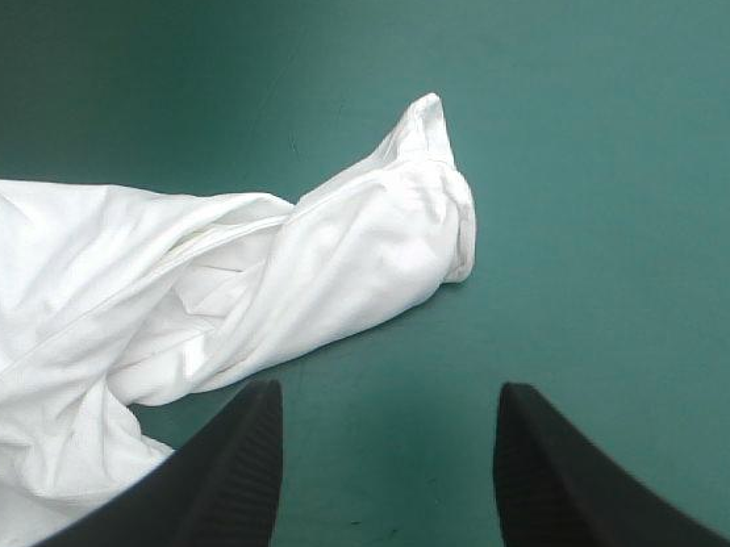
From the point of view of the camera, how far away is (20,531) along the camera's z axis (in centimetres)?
34.3

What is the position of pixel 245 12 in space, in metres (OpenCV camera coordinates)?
(-0.073, -0.160, 0.397)

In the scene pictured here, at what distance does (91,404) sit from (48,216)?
4.38 inches

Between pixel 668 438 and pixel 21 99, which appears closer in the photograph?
pixel 668 438

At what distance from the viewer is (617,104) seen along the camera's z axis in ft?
1.21

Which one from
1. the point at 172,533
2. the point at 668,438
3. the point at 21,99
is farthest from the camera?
the point at 21,99

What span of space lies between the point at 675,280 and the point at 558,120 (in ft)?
0.36

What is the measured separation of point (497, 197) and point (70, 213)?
244 mm

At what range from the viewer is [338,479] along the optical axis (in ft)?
1.11

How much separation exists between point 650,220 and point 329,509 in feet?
0.76

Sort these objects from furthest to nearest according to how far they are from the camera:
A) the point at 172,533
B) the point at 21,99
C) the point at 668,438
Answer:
the point at 21,99
the point at 668,438
the point at 172,533

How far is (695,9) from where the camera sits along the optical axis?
37.7cm

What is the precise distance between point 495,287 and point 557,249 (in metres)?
0.04

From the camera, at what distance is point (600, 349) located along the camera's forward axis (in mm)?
344

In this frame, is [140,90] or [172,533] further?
[140,90]

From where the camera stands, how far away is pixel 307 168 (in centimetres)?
37.4

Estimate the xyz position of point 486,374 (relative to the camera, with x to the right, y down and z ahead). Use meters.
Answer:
(0.064, 0.053, 0.345)

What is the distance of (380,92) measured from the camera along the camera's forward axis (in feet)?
1.25

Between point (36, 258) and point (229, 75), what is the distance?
0.15 meters

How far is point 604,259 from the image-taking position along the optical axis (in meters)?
0.35

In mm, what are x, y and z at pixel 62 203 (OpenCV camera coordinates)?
(-174, -41, 380)

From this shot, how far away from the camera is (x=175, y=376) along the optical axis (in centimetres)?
35.4

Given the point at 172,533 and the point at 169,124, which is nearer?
the point at 172,533
